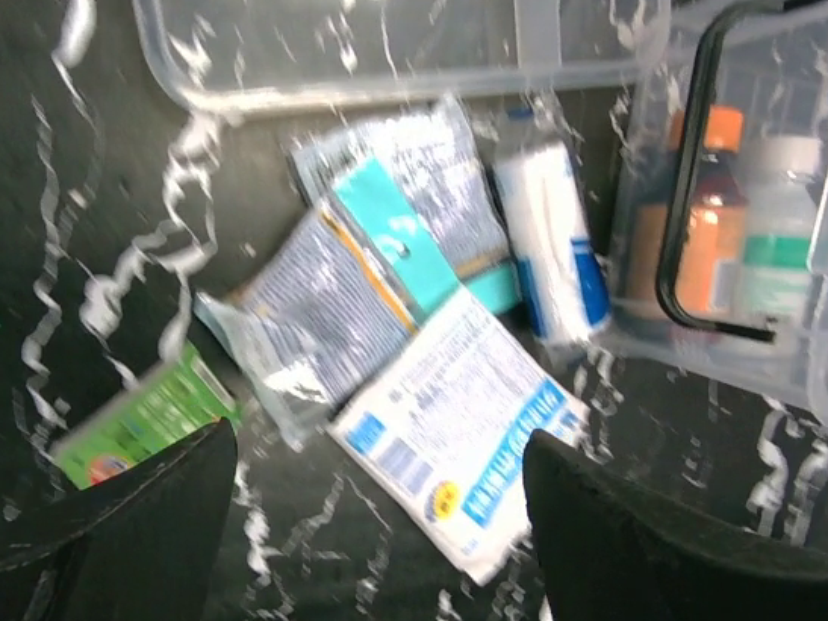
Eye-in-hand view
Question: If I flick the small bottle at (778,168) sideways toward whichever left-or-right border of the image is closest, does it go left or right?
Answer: right

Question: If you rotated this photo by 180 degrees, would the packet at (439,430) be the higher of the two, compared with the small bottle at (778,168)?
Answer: yes

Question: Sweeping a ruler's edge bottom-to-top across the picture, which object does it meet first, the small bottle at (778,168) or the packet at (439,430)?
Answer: the packet

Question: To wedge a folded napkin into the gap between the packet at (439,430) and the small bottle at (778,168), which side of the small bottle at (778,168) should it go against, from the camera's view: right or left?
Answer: left

